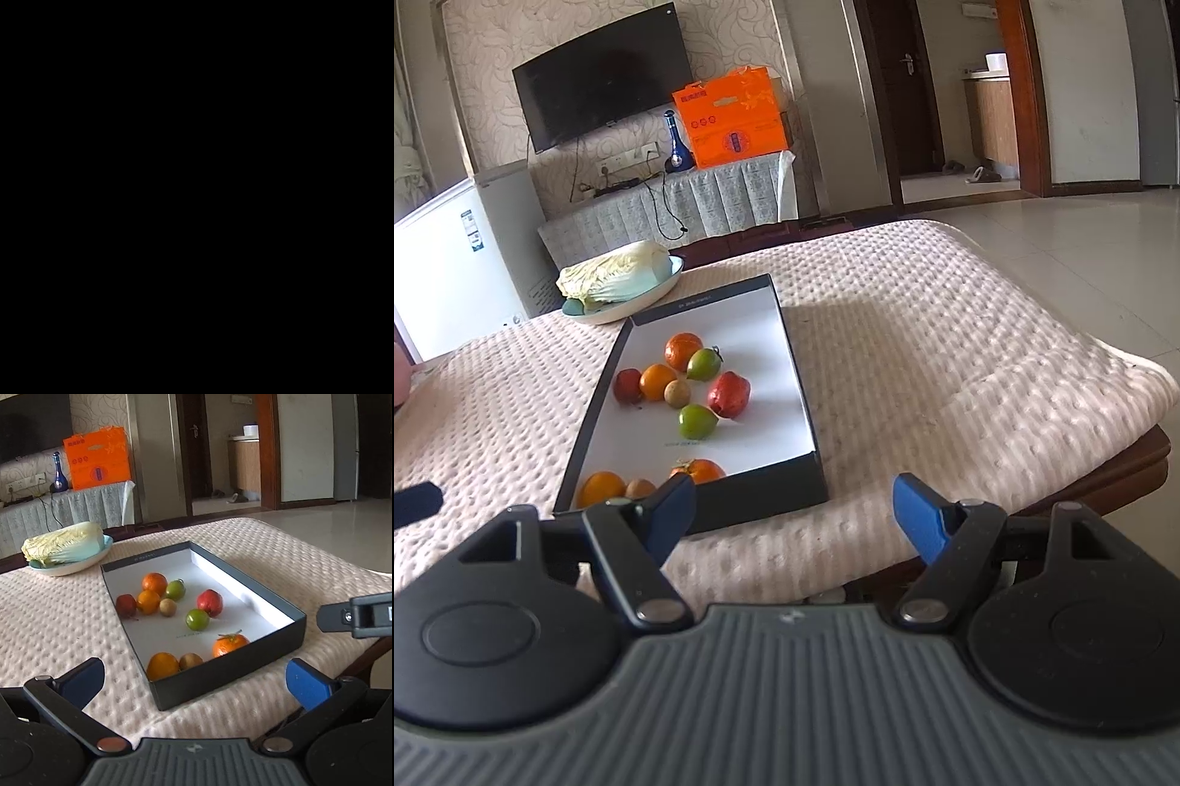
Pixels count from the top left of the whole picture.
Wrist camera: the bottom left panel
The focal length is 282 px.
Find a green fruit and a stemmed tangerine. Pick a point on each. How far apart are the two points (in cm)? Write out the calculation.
Green fruit: at (198, 620), depth ≈ 33.6 cm
Stemmed tangerine: at (229, 644), depth ≈ 26.9 cm
Difference across the image ≈ 3.6 cm
Depth difference = 33.6 − 26.9 = 6.7 cm
Distance = √(difference across the image² + depth difference²) = √(3.6² + 6.7²) = 7.6 cm
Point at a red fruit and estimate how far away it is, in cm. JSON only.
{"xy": [210, 603], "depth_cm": 35.0}
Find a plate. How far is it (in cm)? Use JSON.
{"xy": [72, 568], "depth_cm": 51.6}
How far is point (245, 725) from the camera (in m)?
0.218
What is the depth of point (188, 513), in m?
2.406
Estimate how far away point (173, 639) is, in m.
0.332
